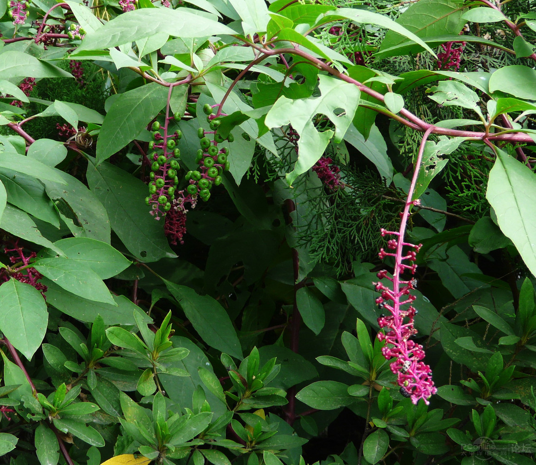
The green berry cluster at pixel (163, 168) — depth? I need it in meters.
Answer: 0.576 m
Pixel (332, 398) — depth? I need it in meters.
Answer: 0.545 m
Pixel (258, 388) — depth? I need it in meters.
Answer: 0.544 m
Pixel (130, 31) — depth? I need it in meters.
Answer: 0.432 m
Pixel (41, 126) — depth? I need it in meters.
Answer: 0.721 m
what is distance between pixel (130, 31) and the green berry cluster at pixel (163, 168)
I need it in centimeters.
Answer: 15.9 cm
